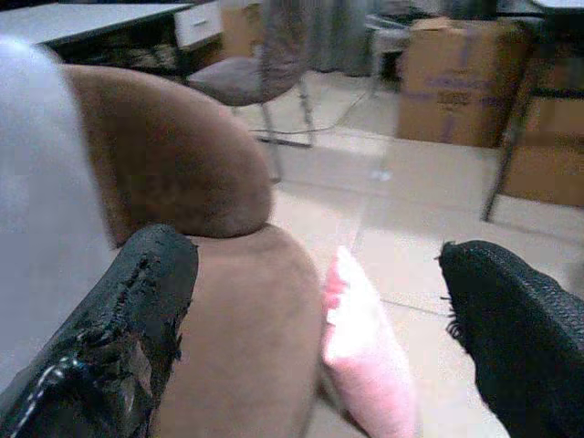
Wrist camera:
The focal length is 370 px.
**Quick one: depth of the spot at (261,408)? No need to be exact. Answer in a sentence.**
Along the camera's viewing axis, the spot at (261,408) is 18 inches out.

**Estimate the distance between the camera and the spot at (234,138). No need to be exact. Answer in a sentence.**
The spot at (234,138) lies at roughly 27 inches from the camera.

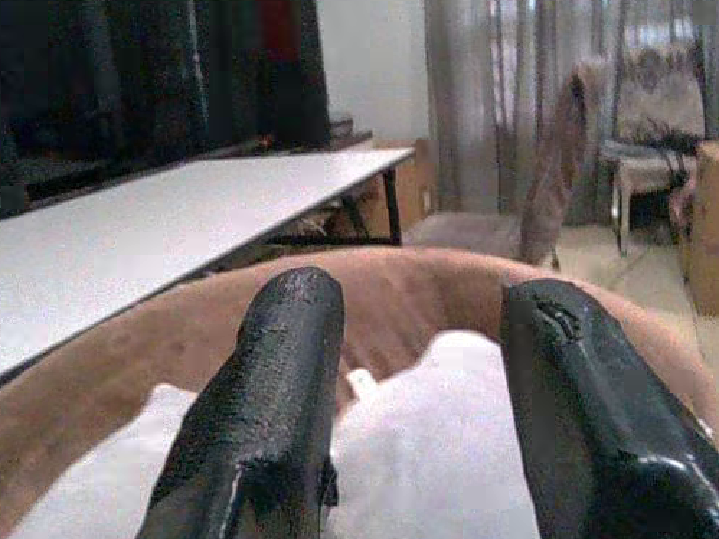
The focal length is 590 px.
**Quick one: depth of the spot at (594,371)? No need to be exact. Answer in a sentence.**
Along the camera's viewing axis, the spot at (594,371) is 3 inches out.

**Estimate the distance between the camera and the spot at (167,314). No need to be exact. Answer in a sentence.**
The spot at (167,314) lies at roughly 24 inches from the camera.

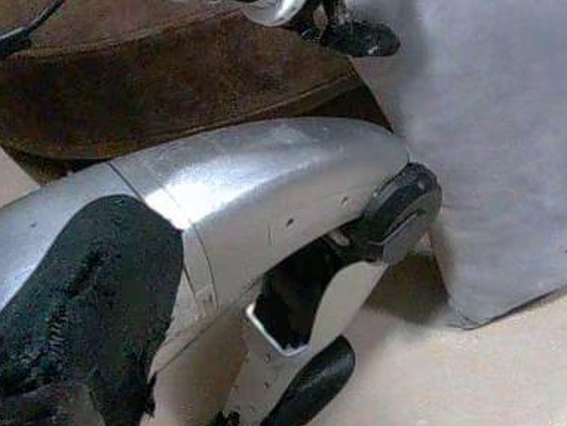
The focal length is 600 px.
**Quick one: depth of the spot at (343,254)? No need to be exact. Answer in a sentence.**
Along the camera's viewing axis, the spot at (343,254) is 18 inches out.

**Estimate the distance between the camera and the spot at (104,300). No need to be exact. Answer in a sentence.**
The spot at (104,300) lies at roughly 3 inches from the camera.

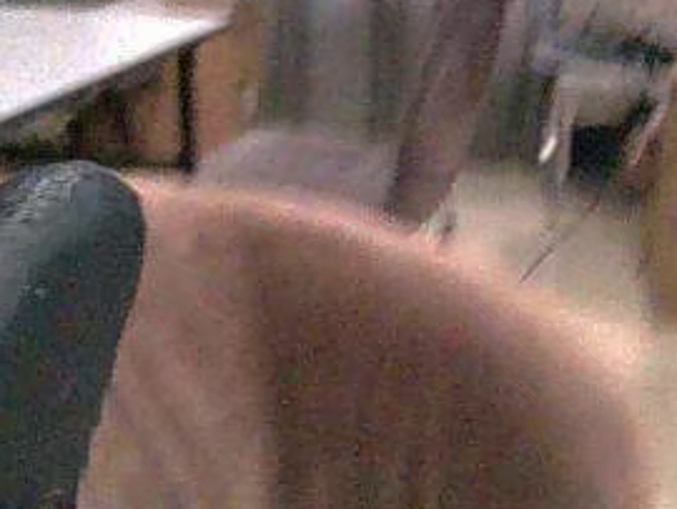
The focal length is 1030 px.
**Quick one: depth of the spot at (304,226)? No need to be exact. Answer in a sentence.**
Along the camera's viewing axis, the spot at (304,226) is 31 inches out.

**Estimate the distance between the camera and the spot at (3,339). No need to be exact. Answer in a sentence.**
The spot at (3,339) lies at roughly 3 inches from the camera.

